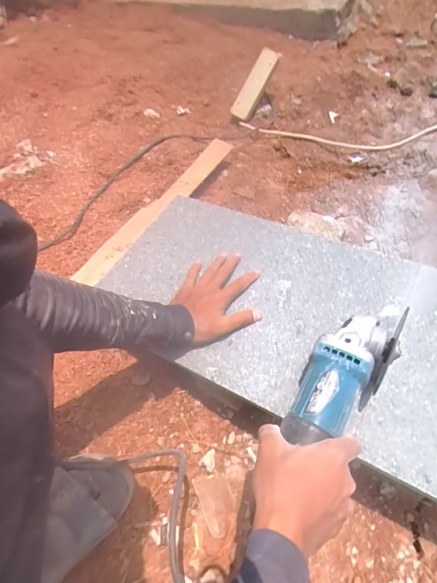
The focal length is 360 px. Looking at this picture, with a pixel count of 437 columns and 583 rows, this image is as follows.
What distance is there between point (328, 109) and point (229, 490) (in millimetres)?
1002

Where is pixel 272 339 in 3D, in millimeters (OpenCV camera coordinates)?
(75, 65, 493)

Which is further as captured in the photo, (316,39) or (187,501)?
(316,39)

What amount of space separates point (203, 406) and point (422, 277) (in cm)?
36.9

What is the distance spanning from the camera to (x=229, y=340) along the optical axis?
1.655 ft

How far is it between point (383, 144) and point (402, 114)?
5.88 inches

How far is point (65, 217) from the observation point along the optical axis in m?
0.769

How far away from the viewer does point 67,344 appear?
0.369 metres

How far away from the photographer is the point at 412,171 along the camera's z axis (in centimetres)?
88.1

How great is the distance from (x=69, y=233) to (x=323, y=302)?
20.72 inches

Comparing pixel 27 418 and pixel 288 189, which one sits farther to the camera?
pixel 288 189

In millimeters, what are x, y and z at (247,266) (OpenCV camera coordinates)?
(47, -40, 571)

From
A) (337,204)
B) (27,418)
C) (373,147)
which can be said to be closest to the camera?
(27,418)

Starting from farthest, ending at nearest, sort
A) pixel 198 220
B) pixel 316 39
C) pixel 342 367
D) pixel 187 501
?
pixel 316 39 → pixel 198 220 → pixel 187 501 → pixel 342 367

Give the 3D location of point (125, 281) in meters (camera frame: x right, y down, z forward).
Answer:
(-0.153, -0.017, 0.595)

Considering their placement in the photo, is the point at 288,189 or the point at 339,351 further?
the point at 288,189

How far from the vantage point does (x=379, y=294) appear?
51.2 centimetres

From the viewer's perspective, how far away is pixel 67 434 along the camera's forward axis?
1.697 feet

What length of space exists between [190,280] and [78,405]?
0.253 m

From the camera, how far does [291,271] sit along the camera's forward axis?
55.5 cm

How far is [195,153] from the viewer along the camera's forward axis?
2.786 ft

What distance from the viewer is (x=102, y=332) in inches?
15.01

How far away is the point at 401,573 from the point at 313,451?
0.250m
